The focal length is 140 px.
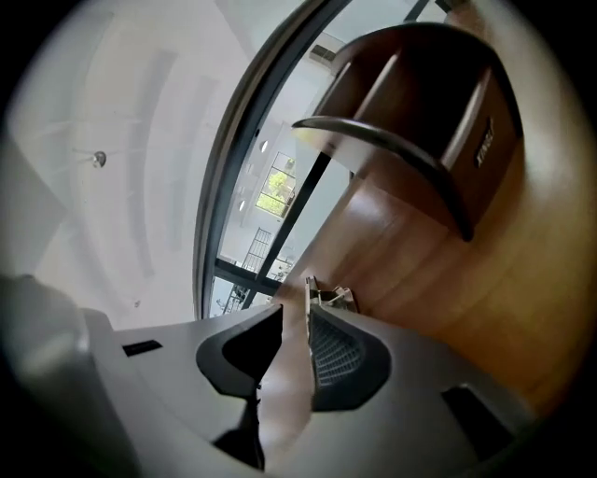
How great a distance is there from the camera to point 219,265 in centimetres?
48.7

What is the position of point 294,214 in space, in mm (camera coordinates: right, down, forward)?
(-7, -63, 394)

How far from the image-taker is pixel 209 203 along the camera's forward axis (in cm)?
31.8

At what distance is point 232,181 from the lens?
0.32m

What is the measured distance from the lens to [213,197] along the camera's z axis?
1.023 feet

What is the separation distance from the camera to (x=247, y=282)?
1.700ft

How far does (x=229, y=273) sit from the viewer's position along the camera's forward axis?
49.7cm

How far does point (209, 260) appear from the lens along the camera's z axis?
425 mm

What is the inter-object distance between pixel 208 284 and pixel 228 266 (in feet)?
0.37

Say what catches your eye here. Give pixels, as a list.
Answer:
- box (420, 112)
- board (284, 373)

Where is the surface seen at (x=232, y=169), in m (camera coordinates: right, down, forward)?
(-0.150, -0.157, 0.296)

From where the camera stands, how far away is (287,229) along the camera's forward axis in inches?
16.49
